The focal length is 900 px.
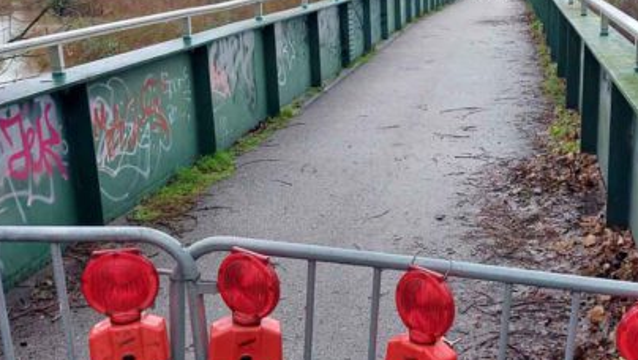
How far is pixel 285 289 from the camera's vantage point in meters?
5.34

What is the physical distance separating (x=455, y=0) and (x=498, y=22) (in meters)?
17.0

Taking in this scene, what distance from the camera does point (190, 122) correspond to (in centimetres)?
828

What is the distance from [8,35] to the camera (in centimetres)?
940

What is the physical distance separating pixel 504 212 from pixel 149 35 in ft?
34.3

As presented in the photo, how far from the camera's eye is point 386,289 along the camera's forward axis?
5.27 m

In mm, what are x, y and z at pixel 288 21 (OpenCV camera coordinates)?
(-368, -1975, 11448)

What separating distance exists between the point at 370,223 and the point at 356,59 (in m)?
9.94

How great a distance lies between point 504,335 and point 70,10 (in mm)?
9087

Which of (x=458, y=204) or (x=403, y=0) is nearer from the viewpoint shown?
(x=458, y=204)

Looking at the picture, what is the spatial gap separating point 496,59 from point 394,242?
36.0 ft

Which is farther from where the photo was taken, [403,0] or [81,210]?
[403,0]

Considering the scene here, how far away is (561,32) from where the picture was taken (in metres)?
12.5

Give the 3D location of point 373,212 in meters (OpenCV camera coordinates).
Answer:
(0.42, 0.25, 6.93)

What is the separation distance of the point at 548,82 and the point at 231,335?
35.7 feet

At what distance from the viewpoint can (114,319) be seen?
8.90 ft

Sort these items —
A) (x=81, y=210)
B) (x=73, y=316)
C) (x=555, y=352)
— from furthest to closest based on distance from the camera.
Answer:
(x=81, y=210), (x=73, y=316), (x=555, y=352)

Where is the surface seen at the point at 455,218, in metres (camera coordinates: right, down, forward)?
(1.02, 0.29, 6.64)

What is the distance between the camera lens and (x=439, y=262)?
2513 millimetres

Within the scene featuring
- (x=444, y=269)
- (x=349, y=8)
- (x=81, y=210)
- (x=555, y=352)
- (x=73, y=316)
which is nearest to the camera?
(x=444, y=269)

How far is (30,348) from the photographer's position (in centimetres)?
474

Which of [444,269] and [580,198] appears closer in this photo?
[444,269]

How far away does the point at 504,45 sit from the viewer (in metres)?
18.9
